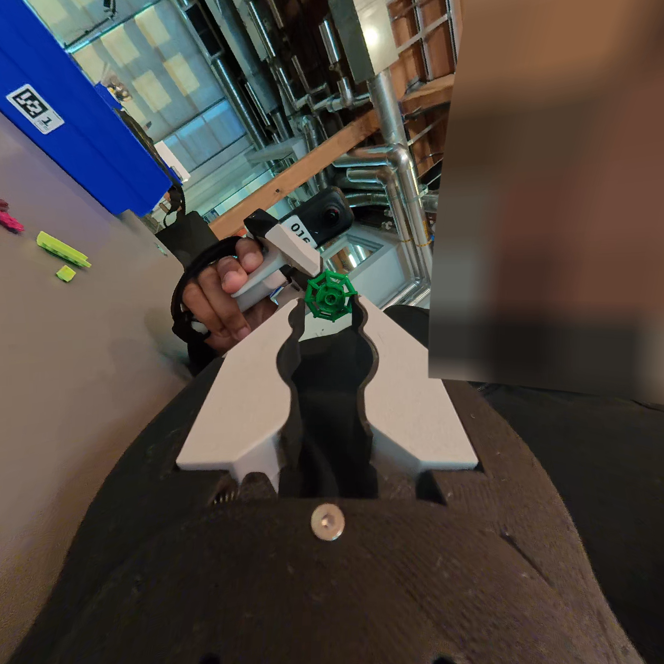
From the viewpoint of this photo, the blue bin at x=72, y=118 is 0.354 m away.
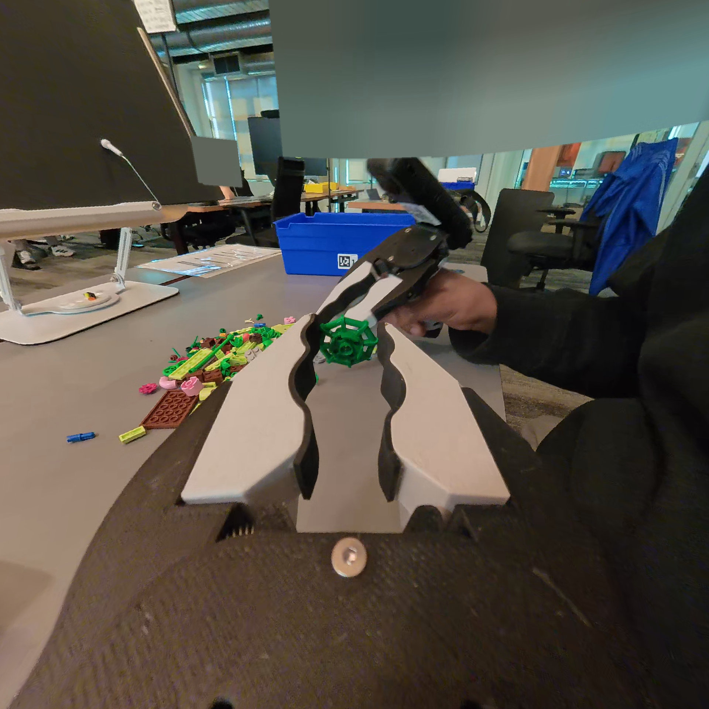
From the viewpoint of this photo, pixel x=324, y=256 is 0.602 m away.
